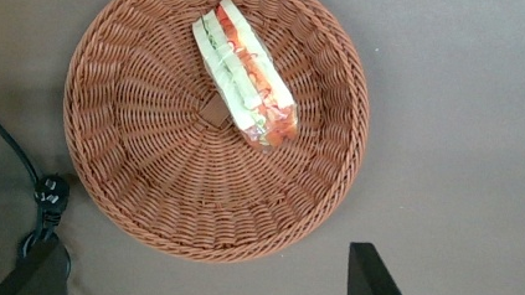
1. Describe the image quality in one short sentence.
The image is slightly soft and grainy, but the main objects are clear.
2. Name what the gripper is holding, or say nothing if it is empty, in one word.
Nothing
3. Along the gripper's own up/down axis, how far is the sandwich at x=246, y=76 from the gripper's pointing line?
Up by 0.029 metres.
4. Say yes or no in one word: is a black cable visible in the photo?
Yes
